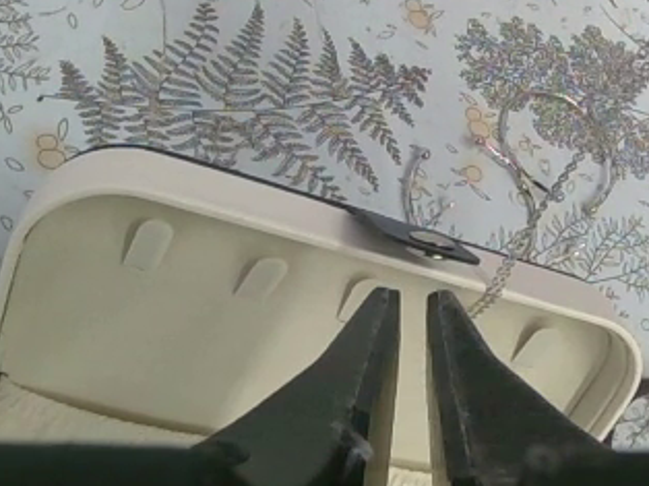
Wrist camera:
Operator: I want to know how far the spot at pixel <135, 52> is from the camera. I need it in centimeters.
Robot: The depth is 31.3 centimeters.
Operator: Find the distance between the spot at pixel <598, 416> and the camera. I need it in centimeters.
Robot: 21.4 centimeters.
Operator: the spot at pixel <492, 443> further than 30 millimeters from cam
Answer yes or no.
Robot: Yes.
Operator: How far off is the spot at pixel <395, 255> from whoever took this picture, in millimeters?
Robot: The depth is 182 millimeters.
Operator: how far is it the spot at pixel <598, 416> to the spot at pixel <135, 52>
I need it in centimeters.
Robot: They're about 21.3 centimeters apart.
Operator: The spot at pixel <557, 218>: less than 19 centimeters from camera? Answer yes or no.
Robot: No.
